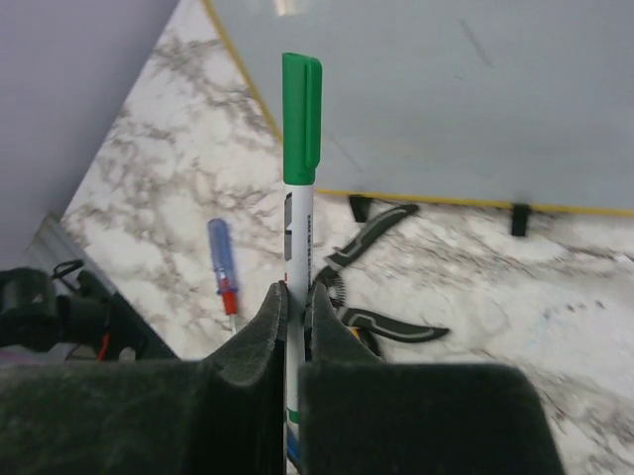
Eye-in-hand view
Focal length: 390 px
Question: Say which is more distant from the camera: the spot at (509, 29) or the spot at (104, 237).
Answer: spot at (104, 237)

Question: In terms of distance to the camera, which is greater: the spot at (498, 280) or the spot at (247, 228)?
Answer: spot at (247, 228)

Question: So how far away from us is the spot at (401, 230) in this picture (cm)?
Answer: 36.8

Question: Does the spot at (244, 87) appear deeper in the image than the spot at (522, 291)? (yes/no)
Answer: Yes

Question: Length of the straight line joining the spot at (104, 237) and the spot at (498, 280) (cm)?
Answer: 56.0

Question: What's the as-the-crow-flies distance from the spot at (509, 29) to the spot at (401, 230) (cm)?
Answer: 19.5

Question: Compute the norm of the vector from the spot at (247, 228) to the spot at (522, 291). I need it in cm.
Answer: 29.8

